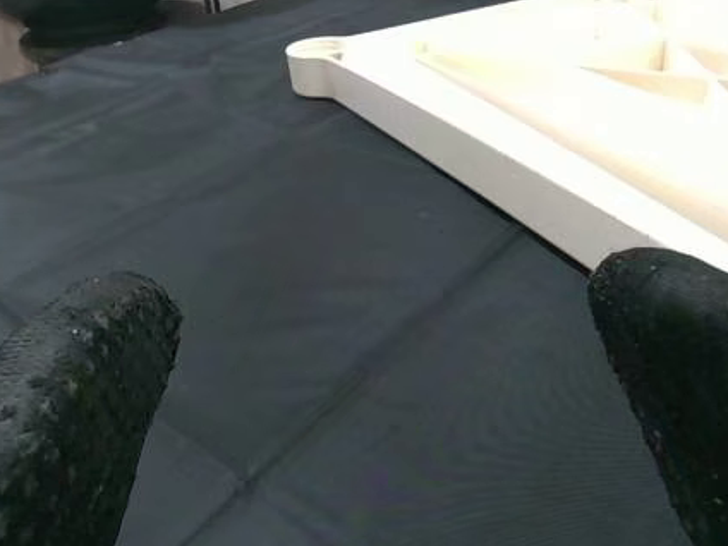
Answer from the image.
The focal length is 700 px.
Tell me if the spot at column 373, row 208 is beyond 90 cm from the camera. Return JSON. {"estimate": false}
Which is further into the scene, the spot at column 618, row 342 or the spot at column 282, row 291? Return JSON. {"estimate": "spot at column 282, row 291"}
Estimate the camera's range to the spot at column 273, row 188. (in cm) No need to be exact. Return JSON. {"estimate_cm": 42}
For this image, is the spot at column 375, row 213 less than 90 cm away from the camera? Return JSON. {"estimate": true}
From the camera, how far is the spot at column 514, row 126 (cm)? No need to be exact. Return JSON. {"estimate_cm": 39}
Depth of the spot at column 203, row 543 from the viewer (cm)? No need to be exact. Return JSON. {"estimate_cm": 22}
